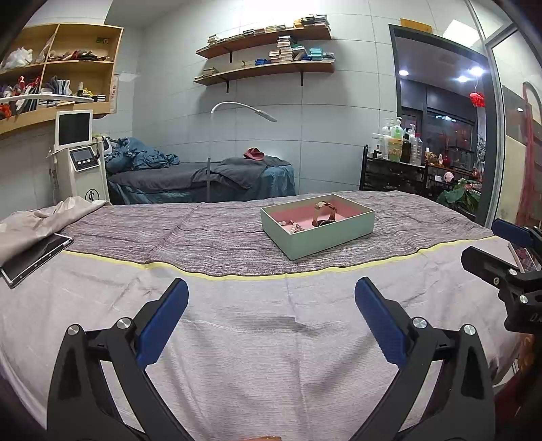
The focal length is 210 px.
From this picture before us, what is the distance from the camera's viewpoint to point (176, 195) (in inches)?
46.67

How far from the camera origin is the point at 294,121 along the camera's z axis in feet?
4.916

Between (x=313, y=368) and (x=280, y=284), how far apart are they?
14.4cm

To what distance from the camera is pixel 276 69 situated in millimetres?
1318

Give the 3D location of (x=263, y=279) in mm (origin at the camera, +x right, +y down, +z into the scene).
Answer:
(-11, 89, 300)

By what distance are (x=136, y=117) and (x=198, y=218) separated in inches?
104.76

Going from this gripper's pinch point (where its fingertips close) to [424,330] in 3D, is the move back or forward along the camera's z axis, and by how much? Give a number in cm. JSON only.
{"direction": "back", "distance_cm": 7.5}

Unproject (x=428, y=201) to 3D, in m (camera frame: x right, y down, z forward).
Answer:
(0.532, -0.058, 0.552)

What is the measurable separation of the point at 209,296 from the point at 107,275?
0.194 m

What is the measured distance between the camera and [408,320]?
0.213 ft

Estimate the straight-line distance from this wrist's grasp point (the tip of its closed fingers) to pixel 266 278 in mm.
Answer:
179

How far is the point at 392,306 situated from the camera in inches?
2.99

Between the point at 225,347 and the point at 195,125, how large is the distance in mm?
2088

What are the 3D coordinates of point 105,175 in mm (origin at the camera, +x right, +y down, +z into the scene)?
(-1204, -319, 1145)

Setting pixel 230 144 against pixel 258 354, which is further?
pixel 230 144

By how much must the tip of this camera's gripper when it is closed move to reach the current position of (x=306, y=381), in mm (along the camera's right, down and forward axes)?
(32, 107, 8)

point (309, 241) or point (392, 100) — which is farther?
point (392, 100)

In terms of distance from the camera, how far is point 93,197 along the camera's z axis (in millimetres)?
1061

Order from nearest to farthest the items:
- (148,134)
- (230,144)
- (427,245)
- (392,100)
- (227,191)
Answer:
(427,245) < (227,191) < (392,100) < (230,144) < (148,134)

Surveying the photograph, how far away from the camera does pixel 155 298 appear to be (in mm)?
238

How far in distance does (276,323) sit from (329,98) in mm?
1578

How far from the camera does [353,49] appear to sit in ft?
3.601

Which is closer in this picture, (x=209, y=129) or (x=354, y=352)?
(x=354, y=352)

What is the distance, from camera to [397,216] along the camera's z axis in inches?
18.15

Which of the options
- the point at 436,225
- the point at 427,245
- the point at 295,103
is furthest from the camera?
the point at 295,103

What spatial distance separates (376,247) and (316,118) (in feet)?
4.470

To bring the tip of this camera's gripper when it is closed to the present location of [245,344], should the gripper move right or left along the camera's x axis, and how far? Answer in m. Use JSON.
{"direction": "left", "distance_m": 0.025}
